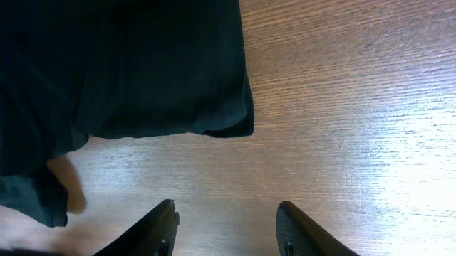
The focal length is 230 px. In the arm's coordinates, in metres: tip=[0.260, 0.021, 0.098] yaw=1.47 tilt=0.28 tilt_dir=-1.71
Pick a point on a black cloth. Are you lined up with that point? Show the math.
Black cloth: pixel (122, 67)
Spot straight below the gripper: (263, 118)
Error right in the image ≈ -0.122 m
Error up in the image ≈ 0.037 m
Image right, in the arm's axes = (cos(yaw), sin(yaw)) = (cos(1.47), sin(1.47)) = (0.101, 0.995)
Image up, in the arm's axes = (-sin(yaw), cos(yaw)) = (-0.995, 0.101)
Move = error right × image right + error up × image up = -0.122 × (0.101, 0.995) + 0.037 × (-0.995, 0.101) = (-0.049, -0.118) m
Target = tip + move = (0.260, 0.021) + (-0.049, -0.118) = (0.211, -0.097) m
Distance to move = √((-0.049)² + (-0.118)²) = 0.128 m
Lined up (within 0.02 m)? 0.128 ≥ 0.02, so no
